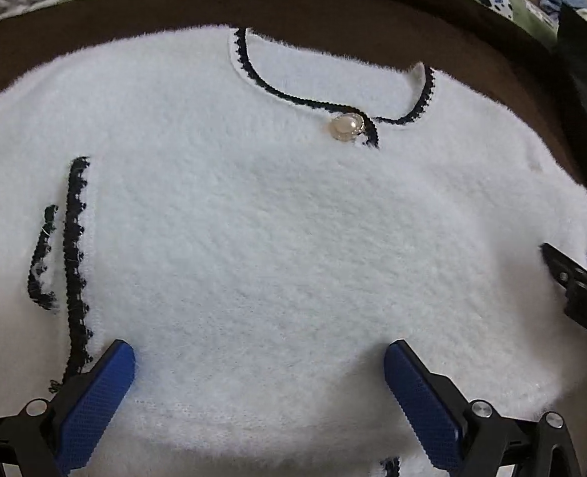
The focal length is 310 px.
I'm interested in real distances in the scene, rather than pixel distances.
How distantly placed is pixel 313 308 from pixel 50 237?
4.63 inches

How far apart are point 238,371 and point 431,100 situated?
0.23 m

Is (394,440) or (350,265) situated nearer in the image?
(394,440)

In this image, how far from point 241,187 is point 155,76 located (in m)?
0.12

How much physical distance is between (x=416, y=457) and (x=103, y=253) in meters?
0.15

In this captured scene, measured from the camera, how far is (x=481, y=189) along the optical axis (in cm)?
17.0

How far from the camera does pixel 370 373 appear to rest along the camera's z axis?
0.10 m

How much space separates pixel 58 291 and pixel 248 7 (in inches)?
13.44

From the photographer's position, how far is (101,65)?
0.16 meters

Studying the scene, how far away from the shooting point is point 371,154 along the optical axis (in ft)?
0.53

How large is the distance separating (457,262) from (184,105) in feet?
0.56

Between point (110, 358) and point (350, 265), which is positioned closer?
point (110, 358)

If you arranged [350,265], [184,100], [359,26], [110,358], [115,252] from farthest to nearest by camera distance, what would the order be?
[359,26] → [184,100] → [350,265] → [115,252] → [110,358]

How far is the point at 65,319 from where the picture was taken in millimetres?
90

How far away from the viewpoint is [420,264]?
0.431 feet

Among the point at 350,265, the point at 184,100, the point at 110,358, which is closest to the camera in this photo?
the point at 110,358

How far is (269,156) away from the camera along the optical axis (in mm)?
148

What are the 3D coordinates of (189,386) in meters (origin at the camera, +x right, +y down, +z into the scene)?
(-0.035, 0.051, 0.092)

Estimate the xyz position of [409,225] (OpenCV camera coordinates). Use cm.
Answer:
(5.6, -0.7, 14.1)

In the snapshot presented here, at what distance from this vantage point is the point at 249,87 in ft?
0.59

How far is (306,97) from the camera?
0.611 ft

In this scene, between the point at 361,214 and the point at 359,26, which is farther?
the point at 359,26

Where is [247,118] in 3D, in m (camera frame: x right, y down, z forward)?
(-0.024, -0.068, 0.162)
